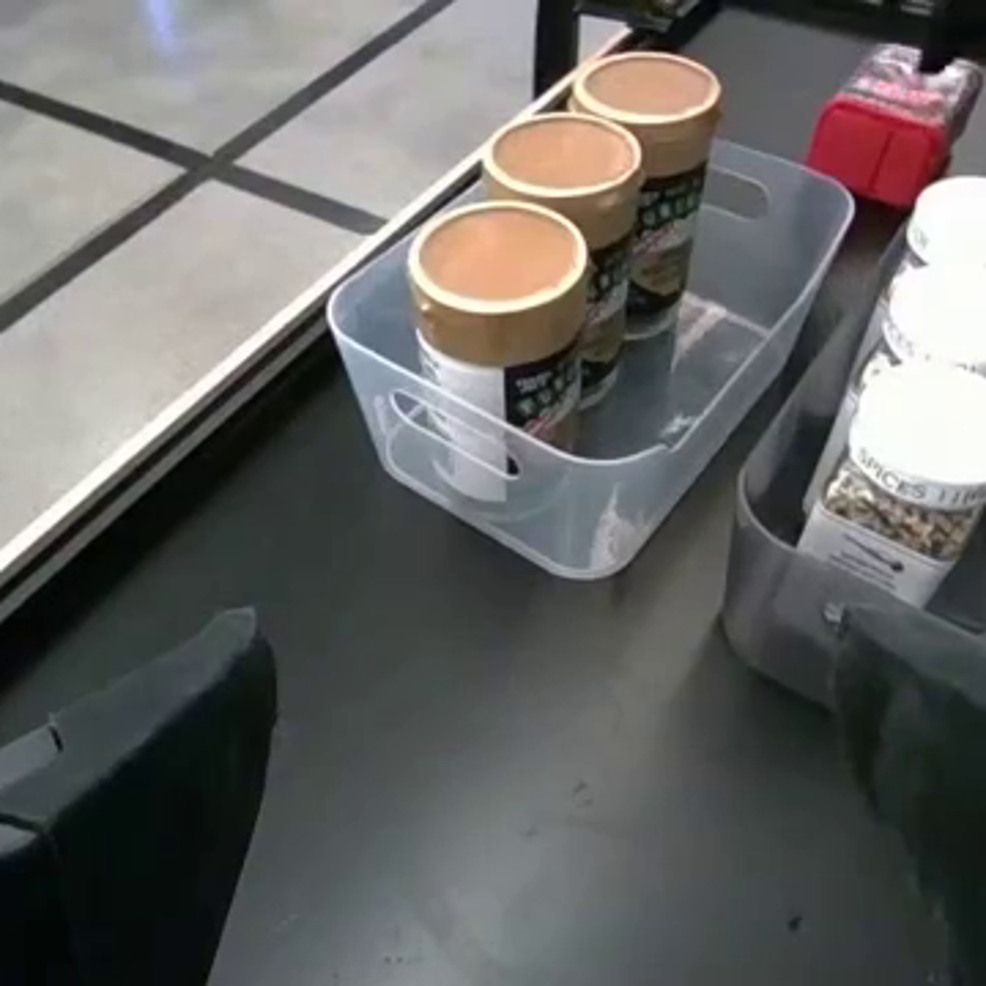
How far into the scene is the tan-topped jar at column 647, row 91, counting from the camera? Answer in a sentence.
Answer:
The tan-topped jar at column 647, row 91 sits about 35.3 centimetres away.
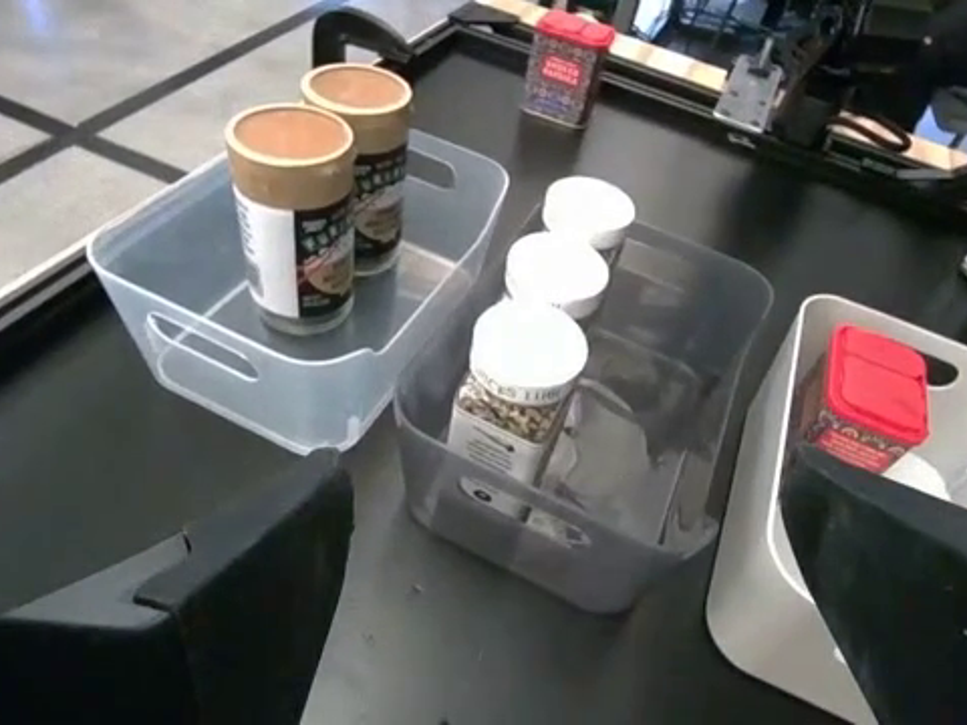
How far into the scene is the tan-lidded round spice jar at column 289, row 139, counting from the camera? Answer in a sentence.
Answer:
The tan-lidded round spice jar at column 289, row 139 sits about 31.6 centimetres away.
